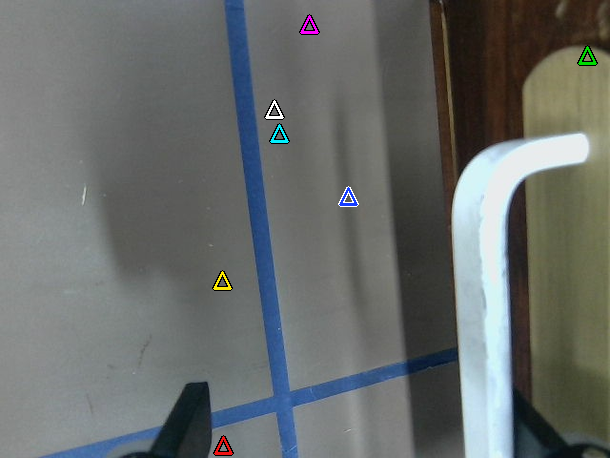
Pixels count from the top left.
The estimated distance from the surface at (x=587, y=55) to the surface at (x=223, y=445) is 10.0 in.
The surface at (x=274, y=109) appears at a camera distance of 9.4 in.
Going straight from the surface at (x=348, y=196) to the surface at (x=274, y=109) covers 2.6 in.
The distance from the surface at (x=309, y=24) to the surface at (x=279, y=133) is 2.4 in.
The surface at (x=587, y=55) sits 5.8 in from the camera.
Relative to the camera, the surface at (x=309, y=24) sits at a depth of 9.4 in.
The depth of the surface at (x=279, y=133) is 9.5 in.
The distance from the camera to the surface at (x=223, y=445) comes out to 10.0 in.
